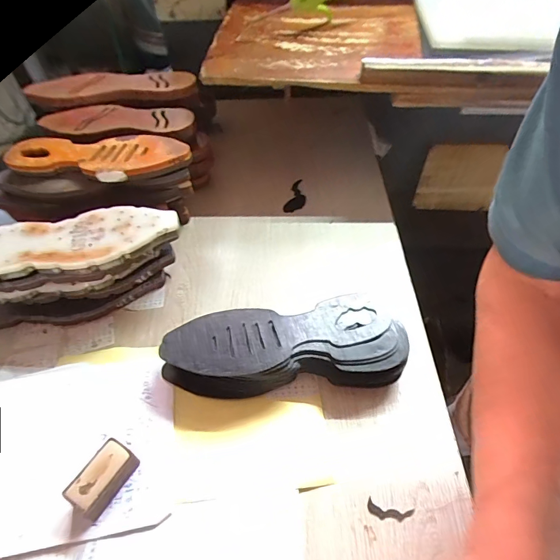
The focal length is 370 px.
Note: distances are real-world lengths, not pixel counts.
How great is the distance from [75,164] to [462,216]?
47.97 inches

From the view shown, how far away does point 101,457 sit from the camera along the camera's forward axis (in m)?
0.395

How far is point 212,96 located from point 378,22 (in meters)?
0.402

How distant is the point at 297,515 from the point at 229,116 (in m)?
0.794

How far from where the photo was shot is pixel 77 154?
0.611 meters

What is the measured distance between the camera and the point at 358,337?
0.465m

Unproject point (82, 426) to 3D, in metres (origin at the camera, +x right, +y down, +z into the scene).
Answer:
(-0.238, 0.176, 0.449)

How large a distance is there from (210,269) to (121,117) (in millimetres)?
341

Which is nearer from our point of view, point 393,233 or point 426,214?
point 393,233

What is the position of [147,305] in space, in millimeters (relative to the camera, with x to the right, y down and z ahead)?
(-205, 39, 580)

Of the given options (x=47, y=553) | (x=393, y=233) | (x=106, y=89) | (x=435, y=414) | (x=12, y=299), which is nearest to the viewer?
(x=47, y=553)

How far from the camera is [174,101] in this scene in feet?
2.489

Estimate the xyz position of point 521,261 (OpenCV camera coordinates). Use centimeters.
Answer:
(18.4, -1.4, 28.5)

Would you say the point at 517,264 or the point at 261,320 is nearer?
the point at 517,264

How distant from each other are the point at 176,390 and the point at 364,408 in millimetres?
239

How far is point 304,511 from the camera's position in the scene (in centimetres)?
39.3

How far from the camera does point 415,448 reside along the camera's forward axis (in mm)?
429

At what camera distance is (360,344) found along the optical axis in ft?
1.508

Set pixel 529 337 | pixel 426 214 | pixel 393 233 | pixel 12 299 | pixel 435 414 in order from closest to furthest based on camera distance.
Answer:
pixel 529 337, pixel 435 414, pixel 12 299, pixel 393 233, pixel 426 214

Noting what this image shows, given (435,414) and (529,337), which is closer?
(529,337)

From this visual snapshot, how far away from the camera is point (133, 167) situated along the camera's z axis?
0.575m

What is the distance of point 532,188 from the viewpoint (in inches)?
10.55

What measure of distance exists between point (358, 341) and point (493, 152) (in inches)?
38.78
